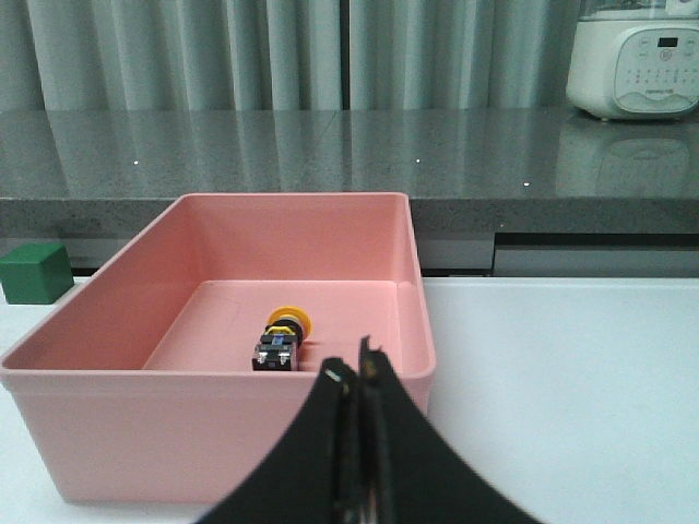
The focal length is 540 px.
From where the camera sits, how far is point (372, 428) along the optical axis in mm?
85

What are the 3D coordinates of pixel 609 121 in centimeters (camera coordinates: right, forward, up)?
(45.7, 94.1, 22.2)

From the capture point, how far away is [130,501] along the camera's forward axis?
1.091ft

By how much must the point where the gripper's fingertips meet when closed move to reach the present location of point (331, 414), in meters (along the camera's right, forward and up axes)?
(-0.005, -0.029, 0.005)

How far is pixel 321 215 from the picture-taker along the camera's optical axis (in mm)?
569

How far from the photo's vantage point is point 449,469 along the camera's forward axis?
0.234 feet

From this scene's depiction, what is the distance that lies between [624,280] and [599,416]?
9.71 inches

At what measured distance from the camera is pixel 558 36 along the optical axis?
111.6cm

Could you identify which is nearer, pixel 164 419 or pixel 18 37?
pixel 164 419

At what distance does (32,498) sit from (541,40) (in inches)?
44.24

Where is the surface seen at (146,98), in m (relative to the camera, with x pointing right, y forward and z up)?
(-0.436, 1.183, 0.329)

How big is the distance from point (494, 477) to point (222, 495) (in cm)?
17.1

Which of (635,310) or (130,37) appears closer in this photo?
(635,310)

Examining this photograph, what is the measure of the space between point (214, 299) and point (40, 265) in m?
0.177

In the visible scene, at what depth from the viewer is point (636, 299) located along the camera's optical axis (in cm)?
55.6

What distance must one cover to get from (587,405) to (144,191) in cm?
49.1

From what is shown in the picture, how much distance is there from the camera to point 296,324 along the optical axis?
454 millimetres

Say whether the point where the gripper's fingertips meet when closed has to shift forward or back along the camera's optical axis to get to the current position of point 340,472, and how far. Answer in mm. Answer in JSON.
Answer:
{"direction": "back", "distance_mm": 43}

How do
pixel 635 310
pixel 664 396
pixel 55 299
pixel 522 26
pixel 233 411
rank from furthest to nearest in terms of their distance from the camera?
pixel 522 26, pixel 55 299, pixel 635 310, pixel 664 396, pixel 233 411

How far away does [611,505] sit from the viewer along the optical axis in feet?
1.072

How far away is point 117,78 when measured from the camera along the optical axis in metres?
1.185

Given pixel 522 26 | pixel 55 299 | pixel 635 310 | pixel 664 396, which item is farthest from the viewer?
pixel 522 26

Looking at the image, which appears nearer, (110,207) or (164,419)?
(164,419)

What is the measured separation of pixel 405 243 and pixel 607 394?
0.204 m

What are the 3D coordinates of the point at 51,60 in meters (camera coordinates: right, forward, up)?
(-0.618, 1.140, 0.397)

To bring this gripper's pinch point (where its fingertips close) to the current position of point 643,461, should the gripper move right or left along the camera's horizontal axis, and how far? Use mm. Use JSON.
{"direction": "right", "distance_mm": 193}

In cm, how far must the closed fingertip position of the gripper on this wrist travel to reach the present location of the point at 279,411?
18.9
